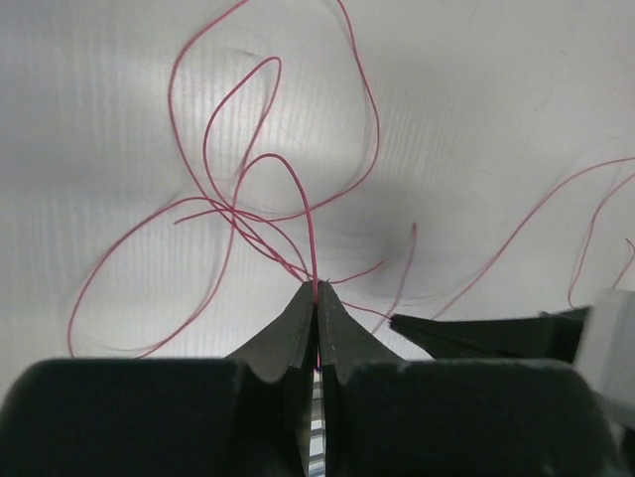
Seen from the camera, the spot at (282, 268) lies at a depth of 24.7 centimeters.
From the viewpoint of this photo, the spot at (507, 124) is 29.0 centimeters away.
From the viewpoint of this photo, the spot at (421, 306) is 31.9 centimeters away.
